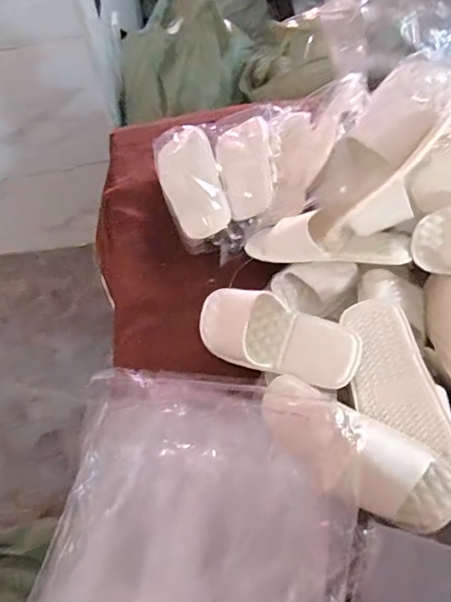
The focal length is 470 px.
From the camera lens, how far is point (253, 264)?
741 millimetres

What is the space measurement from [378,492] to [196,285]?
402 mm

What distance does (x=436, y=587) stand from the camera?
0.49m

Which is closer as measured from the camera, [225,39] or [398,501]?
[398,501]

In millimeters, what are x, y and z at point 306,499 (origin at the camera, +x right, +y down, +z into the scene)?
(90, 220, 520)

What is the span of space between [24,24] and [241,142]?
1062 millimetres

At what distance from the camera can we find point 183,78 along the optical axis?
135.3 centimetres

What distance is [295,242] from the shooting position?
722 millimetres

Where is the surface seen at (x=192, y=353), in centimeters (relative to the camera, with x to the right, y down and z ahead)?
(-5.0, 8.0, 71.6)

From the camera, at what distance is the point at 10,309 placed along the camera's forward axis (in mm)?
1642

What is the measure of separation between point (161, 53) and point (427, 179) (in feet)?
3.28

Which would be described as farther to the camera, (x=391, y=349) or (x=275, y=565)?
(x=391, y=349)

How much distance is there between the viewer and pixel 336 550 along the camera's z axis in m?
0.50

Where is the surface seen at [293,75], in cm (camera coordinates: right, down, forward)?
(19.5, -64.3, 134.1)

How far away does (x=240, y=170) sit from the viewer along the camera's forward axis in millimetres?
796

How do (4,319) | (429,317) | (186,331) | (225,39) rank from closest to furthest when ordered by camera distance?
(429,317)
(186,331)
(225,39)
(4,319)

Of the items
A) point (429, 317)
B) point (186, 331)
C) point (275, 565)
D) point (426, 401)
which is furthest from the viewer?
point (186, 331)

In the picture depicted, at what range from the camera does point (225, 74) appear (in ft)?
4.37

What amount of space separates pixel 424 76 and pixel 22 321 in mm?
1436

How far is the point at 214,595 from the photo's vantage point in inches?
19.21

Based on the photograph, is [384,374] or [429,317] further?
[429,317]

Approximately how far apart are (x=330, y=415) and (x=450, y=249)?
0.28m

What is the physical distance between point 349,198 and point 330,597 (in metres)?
0.50
